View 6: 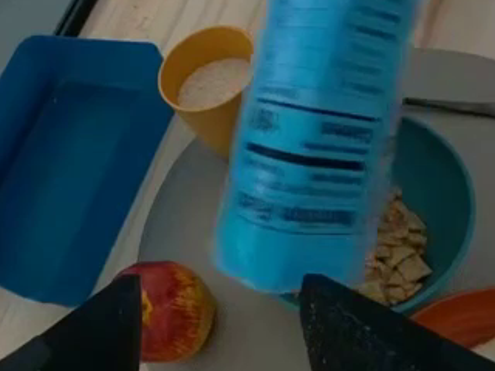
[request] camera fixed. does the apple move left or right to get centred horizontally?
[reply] right
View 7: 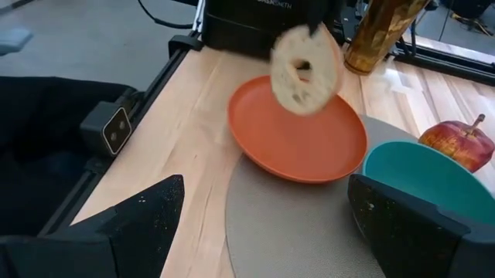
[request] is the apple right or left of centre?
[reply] right
